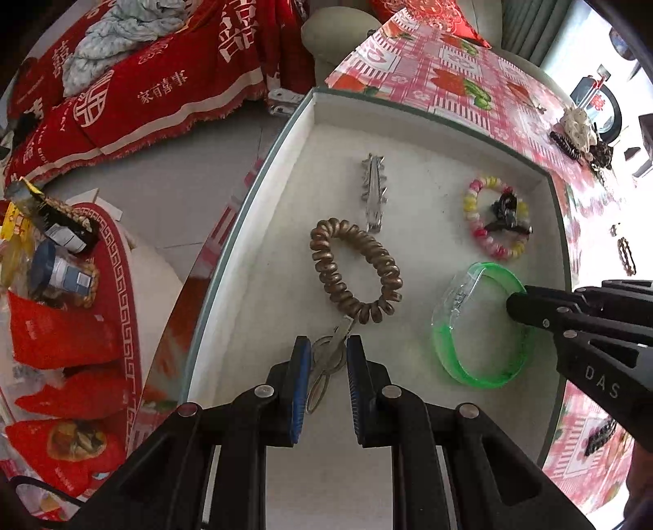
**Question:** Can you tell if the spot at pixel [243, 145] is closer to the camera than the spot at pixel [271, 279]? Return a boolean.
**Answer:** false

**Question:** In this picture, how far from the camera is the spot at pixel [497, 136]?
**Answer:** 0.192 metres

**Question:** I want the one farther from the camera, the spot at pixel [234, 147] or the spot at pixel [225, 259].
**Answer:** the spot at pixel [234, 147]

